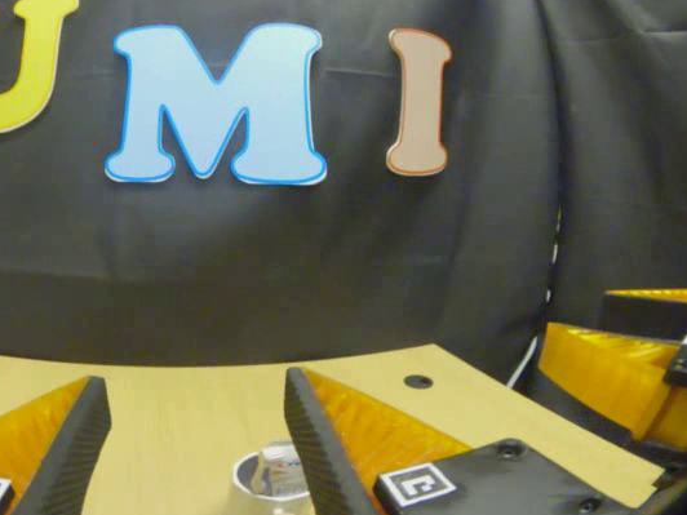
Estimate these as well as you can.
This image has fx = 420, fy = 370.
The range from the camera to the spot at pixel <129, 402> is 0.52 meters.
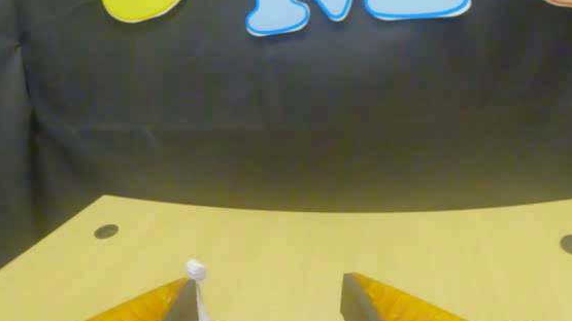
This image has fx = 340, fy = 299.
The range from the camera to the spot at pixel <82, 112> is 0.71 meters.
